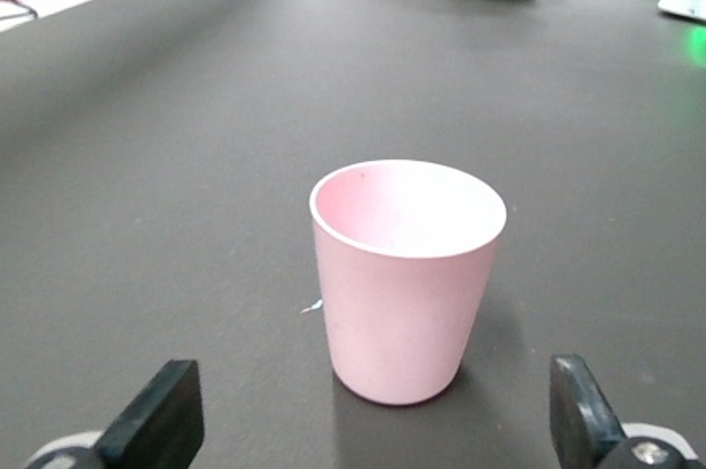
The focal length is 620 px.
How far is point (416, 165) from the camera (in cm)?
27.5
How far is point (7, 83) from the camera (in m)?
0.544
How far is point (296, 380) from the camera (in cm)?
26.1
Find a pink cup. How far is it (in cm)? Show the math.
Location: (408, 232)
Endpoints: (402, 161), (431, 398)
Apparent size = √((431 − 402)² + (398 − 161)²) = 239 px
Physical size ≈ 10.1 cm
Depth = focal length × physical size ÷ apparent size = 620 × 10.1 ÷ 239 = 26.2 cm
